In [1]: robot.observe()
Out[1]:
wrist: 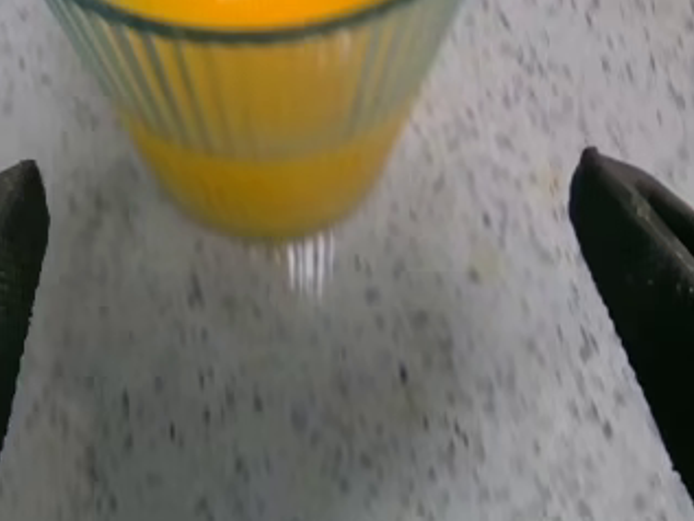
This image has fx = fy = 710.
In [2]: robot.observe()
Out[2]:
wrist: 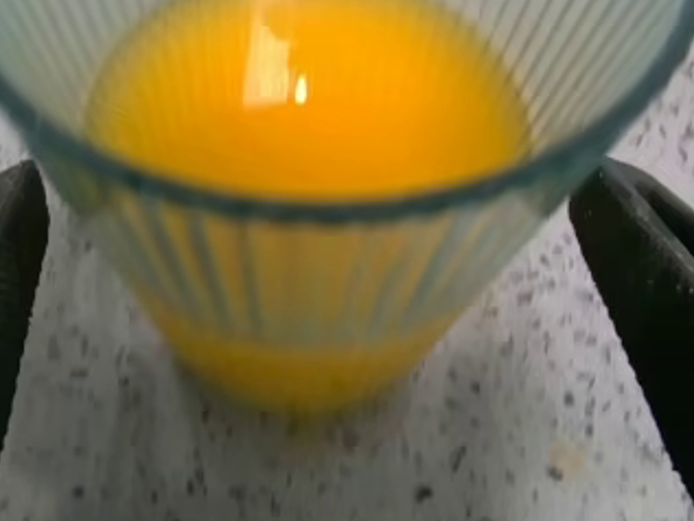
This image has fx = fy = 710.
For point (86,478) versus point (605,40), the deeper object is point (86,478).
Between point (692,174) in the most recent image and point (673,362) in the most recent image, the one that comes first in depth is point (673,362) in the most recent image.
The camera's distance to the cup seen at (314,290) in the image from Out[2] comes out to 73 mm.
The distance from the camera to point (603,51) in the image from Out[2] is 92 mm.
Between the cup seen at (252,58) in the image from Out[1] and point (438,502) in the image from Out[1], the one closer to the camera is the cup seen at (252,58) in the image from Out[1].
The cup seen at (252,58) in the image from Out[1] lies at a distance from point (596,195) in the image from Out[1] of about 60 mm.
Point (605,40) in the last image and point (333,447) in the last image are 100 mm apart.
